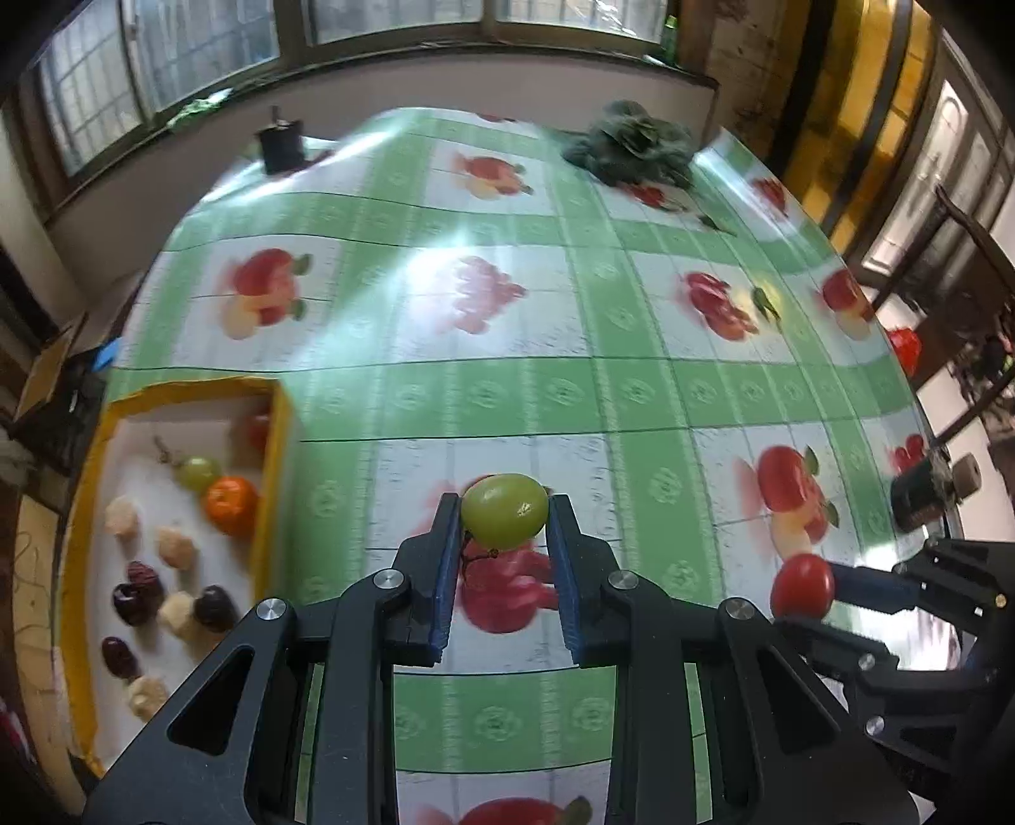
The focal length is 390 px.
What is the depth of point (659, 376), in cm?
26.2
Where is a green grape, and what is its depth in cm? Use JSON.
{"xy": [505, 508], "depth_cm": 10.9}
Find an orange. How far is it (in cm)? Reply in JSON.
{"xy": [230, 499], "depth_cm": 17.5}
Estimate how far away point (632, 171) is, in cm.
39.2
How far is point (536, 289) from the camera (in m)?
0.302
